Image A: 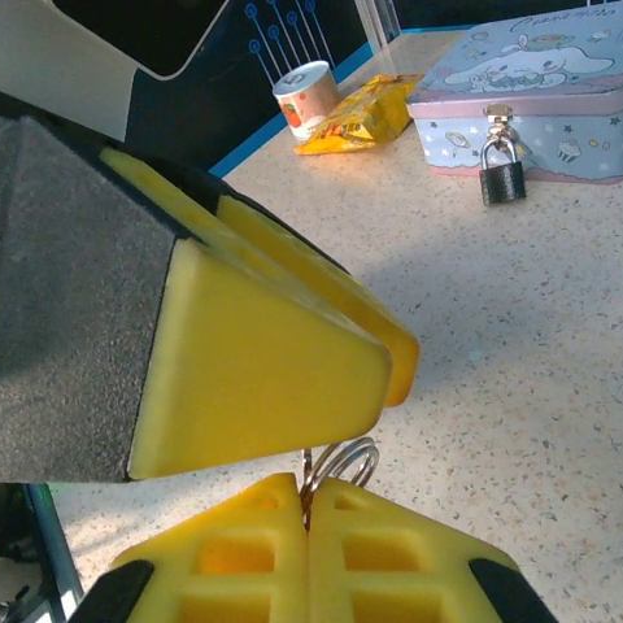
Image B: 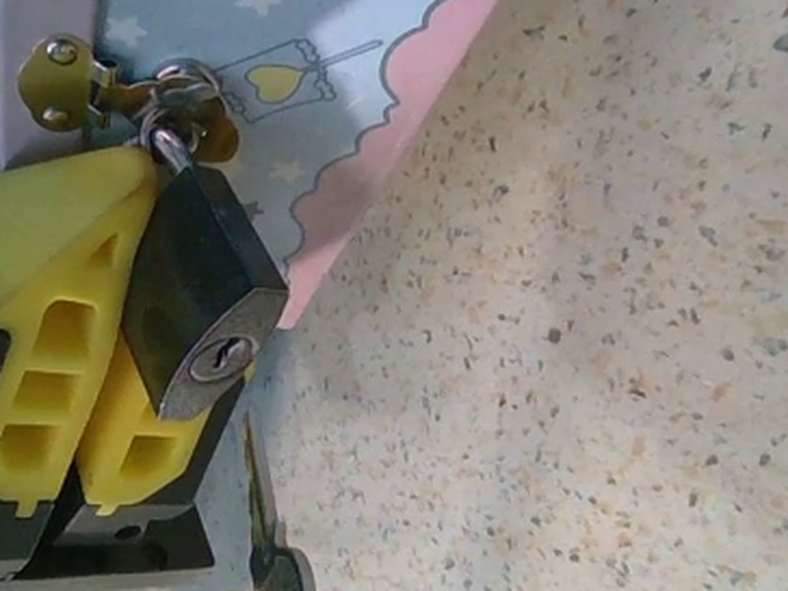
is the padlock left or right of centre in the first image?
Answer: right
